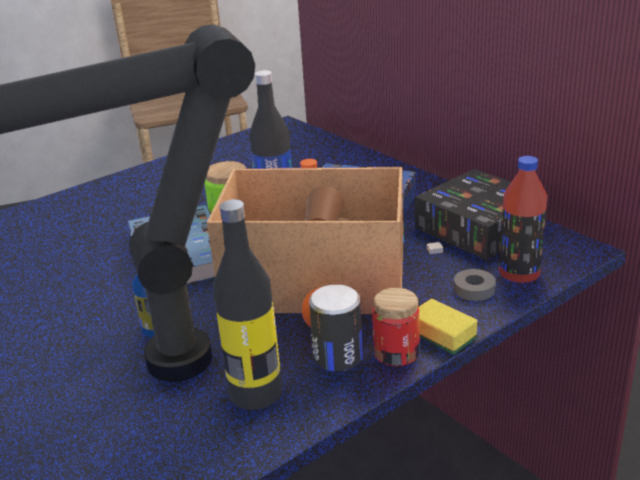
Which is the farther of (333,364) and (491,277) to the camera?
(491,277)

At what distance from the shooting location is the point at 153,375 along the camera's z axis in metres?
1.156

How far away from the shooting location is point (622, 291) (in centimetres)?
151.3

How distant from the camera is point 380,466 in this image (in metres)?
1.973

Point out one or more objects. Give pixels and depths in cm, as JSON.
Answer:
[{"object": "can", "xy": [336, 328], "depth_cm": 110.5}]

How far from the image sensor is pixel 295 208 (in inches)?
55.60

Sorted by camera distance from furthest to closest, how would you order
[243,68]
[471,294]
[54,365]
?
1. [471,294]
2. [54,365]
3. [243,68]

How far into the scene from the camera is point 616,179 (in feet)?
4.704

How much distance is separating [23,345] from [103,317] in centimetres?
13.2

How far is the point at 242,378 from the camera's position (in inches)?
41.81

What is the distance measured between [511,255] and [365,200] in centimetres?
27.1

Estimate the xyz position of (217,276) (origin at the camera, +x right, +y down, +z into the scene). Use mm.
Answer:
(-133, 47, 1013)

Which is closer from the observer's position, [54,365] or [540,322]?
[54,365]

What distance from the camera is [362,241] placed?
1.206m

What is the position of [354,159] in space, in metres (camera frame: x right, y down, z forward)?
(0.080, -0.187, 1.816)

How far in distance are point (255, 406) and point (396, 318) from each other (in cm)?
23.2

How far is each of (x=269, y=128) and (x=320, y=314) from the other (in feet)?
1.597

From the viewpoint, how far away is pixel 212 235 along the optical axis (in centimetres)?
123.0
